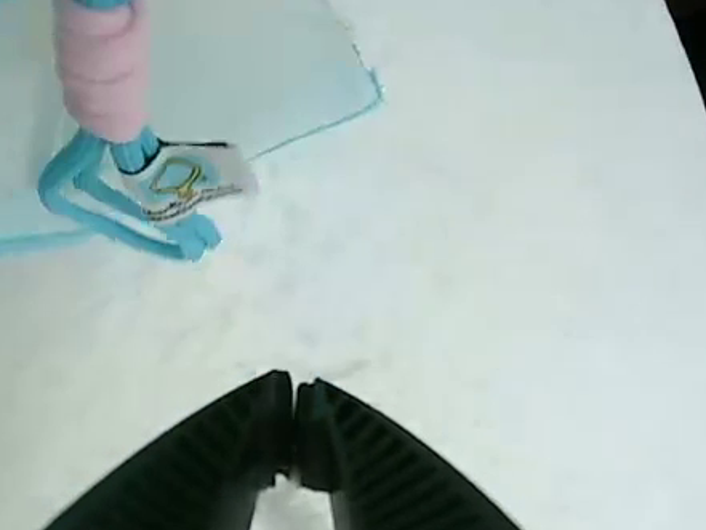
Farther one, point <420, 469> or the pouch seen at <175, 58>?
The pouch seen at <175, 58>.
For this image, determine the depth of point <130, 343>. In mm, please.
Roughly 295 mm.
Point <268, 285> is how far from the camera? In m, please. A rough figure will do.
Roughly 0.32 m.
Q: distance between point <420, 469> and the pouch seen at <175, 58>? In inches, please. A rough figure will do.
Roughly 10 in.
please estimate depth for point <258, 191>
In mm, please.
Roughly 320 mm.
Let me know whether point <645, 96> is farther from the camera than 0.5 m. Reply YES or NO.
NO.
